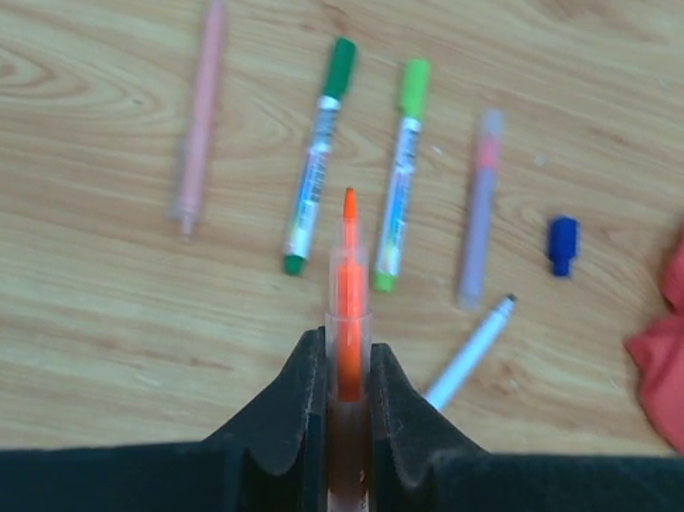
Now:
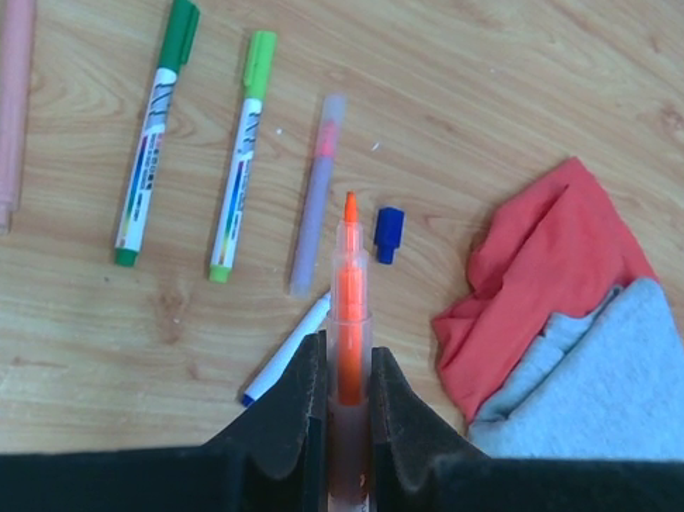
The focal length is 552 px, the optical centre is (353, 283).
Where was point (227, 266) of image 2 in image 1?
[391, 274]
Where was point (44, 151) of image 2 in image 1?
[224, 173]
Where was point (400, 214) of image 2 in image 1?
[573, 226]
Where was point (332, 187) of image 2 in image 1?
[497, 201]
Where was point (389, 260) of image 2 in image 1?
[565, 275]
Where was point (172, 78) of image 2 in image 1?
[333, 104]
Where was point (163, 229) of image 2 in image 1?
[329, 242]
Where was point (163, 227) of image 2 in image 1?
[329, 239]
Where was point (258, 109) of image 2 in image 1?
[414, 127]
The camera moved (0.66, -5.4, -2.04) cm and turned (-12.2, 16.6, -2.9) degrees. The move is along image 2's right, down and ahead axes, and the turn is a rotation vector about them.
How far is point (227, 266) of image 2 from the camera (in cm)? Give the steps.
Match in image 1: (391, 274)
Lens distortion: small
Without the rotation = (391, 274) rotated by (12.2, -16.6, 2.9) degrees = (231, 150)
Disparity in y = 150 - 266 = -116 px
Pixels from centre = 150 - 283 = -133 px
Depth = (focal length * move down - pixels from centre * move ahead) / disparity = (552 * (-5.4) - (-133) * (-2.04)) / (-116) = (-2980.8 - 271.32) / (-116) = -3252.12 / (-116) = 28.0 cm
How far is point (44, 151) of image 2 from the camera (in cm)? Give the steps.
Match in image 1: (224, 173)
Lens distortion: small
Without the rotation = (224, 173) rotated by (12.2, -16.6, 2.9) degrees = (29, 7)
Disparity in y = 7 - 151 = -144 px
Pixels from centre = 7 - 283 = -276 px
Depth = (focal length * move down - pixels from centre * move ahead) / disparity = (552 * (-5.4) - (-276) * (-2.04)) / (-144) = (-2980.8 - 563.04) / (-144) = -3543.84 / (-144) = 24.6 cm
